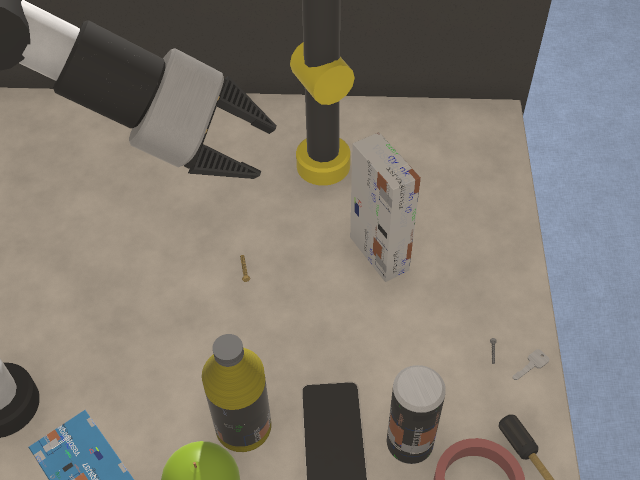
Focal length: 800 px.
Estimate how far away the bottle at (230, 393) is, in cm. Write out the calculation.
Actual size ≈ 6.2 cm
Opposite edges: (206, 397), (266, 388)
Size in pixels = √((266 - 206)² + (397 - 388)²) = 61 px
Distance = focal length × actual size / size in pixels = 800 × 6.2 / 61 = 81.3 cm
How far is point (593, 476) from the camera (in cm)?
165.8
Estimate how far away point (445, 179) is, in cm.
115.9
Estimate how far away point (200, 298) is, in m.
1.033
